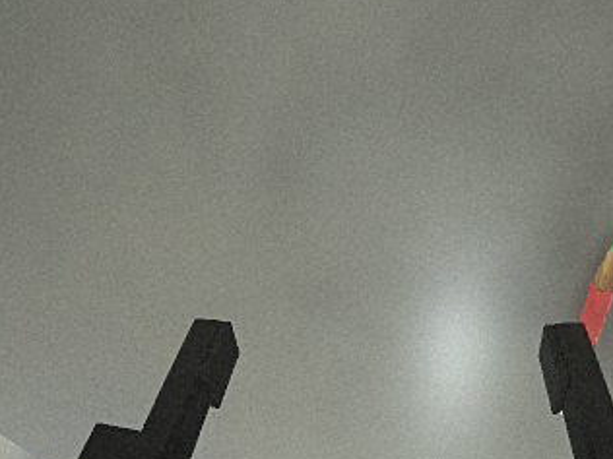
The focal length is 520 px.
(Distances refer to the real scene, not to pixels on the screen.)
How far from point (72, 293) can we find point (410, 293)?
16.3 cm

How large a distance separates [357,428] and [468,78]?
20.1 centimetres

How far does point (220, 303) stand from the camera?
0.190 metres

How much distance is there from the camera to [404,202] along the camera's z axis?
0.126 metres

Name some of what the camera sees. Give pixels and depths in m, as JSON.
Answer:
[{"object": "pencil", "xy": [602, 293], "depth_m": 0.119}]

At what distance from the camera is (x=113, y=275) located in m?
0.202

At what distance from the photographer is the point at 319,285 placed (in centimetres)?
16.3

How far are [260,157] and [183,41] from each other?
35 mm

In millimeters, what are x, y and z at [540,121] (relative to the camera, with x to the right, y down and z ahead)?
(48, -22, 98)

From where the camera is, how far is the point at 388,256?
0.143 m

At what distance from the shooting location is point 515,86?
9.4cm

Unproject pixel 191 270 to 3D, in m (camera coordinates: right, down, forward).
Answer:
(-0.041, 0.014, 0.179)

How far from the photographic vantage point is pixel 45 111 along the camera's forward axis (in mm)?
144

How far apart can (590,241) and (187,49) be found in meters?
0.109

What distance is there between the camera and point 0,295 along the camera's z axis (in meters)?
0.274
